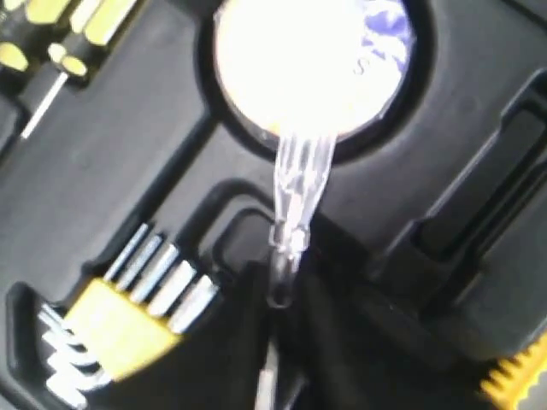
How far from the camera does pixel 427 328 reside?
0.397ft

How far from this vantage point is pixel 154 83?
0.392ft

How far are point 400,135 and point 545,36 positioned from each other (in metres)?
0.042

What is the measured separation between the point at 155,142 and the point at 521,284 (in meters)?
0.104

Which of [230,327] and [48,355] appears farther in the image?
[48,355]

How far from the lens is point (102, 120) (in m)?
0.122

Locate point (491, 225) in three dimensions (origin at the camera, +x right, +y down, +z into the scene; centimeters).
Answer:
(5.8, 1.0, 11.3)

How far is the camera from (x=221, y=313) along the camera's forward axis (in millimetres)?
86

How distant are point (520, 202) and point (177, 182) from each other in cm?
9.4

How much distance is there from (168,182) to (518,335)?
0.102 meters

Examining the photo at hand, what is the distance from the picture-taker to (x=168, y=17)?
11.8cm

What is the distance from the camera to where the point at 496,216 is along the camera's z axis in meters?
0.113

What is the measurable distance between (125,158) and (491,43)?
10.2cm

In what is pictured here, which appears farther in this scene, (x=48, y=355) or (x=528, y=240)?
(x=48, y=355)

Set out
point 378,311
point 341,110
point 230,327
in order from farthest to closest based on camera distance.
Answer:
point 378,311 > point 341,110 > point 230,327

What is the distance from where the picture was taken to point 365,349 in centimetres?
7.3

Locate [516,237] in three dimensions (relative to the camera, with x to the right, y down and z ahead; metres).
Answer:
(0.062, 0.012, 0.108)

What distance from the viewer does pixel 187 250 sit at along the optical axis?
0.426ft

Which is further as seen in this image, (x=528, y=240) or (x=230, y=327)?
(x=528, y=240)

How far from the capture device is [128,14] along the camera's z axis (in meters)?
0.121

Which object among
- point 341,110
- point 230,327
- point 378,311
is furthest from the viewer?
point 378,311

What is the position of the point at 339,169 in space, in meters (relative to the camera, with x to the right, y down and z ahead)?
(0.018, -0.005, 0.112)

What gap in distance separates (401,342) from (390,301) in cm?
1.3
